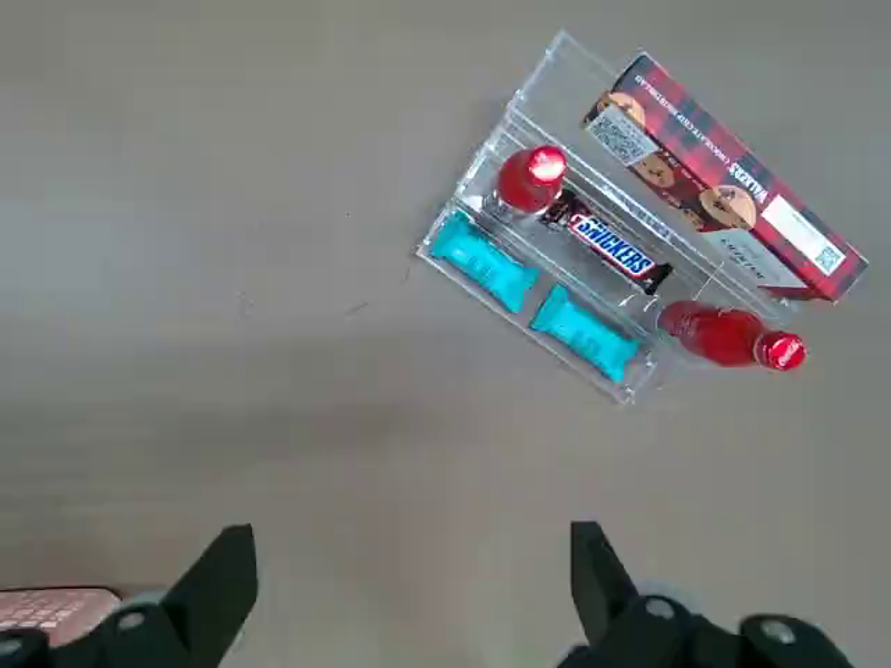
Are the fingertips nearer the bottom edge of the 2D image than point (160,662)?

No.

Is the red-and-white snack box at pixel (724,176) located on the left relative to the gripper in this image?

no

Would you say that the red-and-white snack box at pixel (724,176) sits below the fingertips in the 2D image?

No.

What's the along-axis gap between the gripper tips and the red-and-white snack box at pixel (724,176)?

Looking down the gripper's axis, the fingertips are behind the red-and-white snack box at pixel (724,176) by 257 mm.

